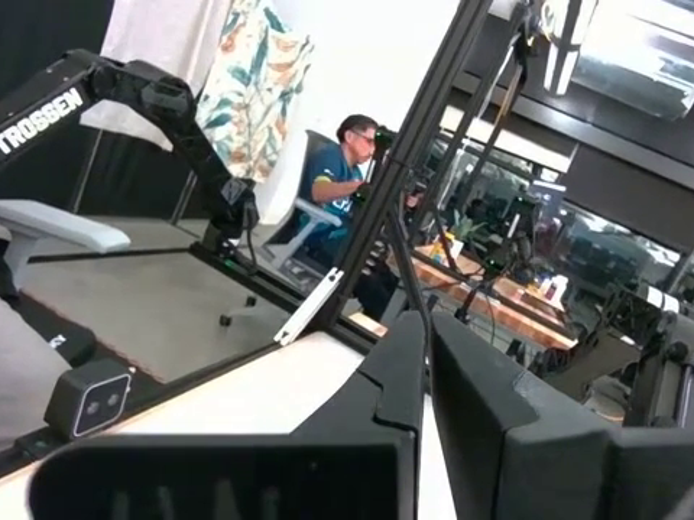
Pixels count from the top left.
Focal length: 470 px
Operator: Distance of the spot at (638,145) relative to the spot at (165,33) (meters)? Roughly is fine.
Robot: Estimated: 3.45 meters.
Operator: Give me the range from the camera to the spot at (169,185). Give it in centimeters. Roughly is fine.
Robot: 343 centimeters or so.
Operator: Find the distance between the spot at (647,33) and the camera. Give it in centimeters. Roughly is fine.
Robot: 279 centimeters from the camera.
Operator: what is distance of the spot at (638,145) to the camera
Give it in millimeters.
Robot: It's 3526 millimeters away.
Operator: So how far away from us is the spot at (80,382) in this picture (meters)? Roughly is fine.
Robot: Roughly 0.36 meters.
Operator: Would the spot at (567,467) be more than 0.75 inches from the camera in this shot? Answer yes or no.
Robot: yes
